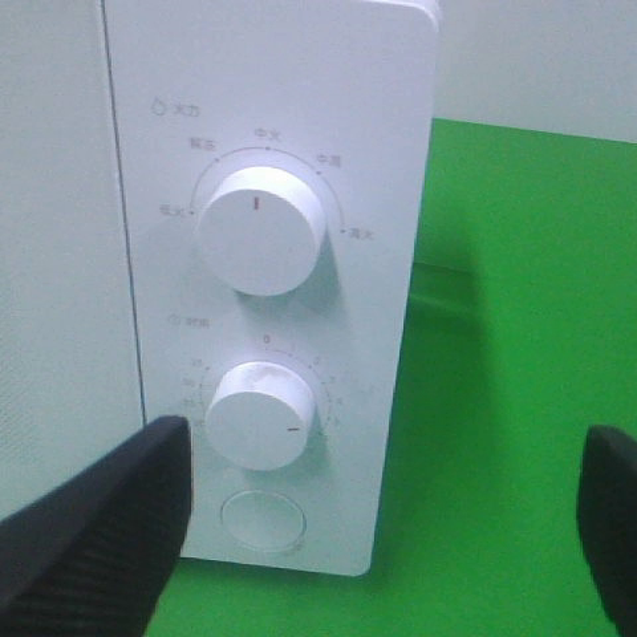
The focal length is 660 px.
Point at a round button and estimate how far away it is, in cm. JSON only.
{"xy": [262, 224], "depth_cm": 19.7}
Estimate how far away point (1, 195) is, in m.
0.214
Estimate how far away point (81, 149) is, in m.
0.205
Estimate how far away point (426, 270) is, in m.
0.570
